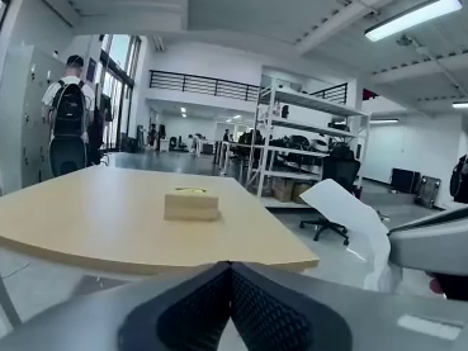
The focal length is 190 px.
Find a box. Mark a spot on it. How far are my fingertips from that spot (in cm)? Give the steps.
Where the fingertips would meet: pixel (241, 260), depth ~ 11.0 cm
Box: pixel (192, 207), depth ~ 55.2 cm
Forward = object depth - fingertip depth = 55.2 - 11.0 = 44.2 cm
Right of the fingertips ~ -11.5 cm
Down from the fingertips ~ 4.9 cm
Total distance = sqrt(forward**2 + right**2 + down**2) = sqrt(44.2**2 + (-11.5)**2 + 4.9**2) = 45.9 cm
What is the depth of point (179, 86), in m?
4.889
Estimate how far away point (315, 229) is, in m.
2.367
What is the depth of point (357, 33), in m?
2.061
